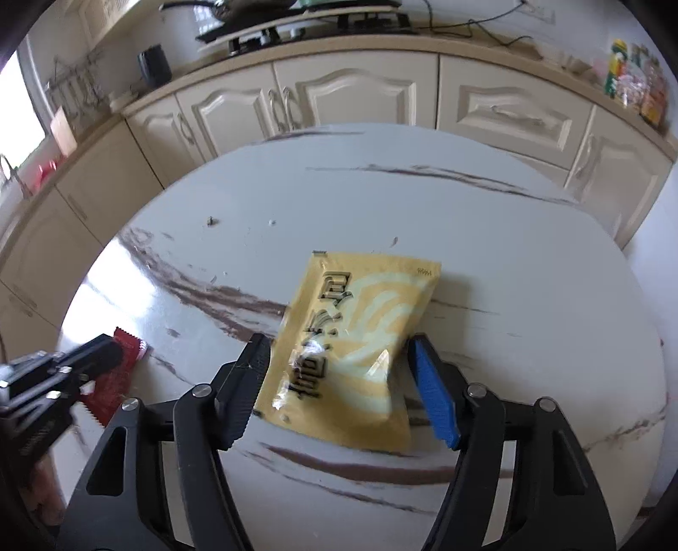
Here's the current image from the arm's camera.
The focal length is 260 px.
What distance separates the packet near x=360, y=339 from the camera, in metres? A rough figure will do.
0.11m
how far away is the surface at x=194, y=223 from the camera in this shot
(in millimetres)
207mm
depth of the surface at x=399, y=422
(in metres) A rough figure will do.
0.09m
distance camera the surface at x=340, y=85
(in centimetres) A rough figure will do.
53cm
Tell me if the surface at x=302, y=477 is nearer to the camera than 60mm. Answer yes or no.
no
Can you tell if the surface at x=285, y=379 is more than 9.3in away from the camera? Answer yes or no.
no
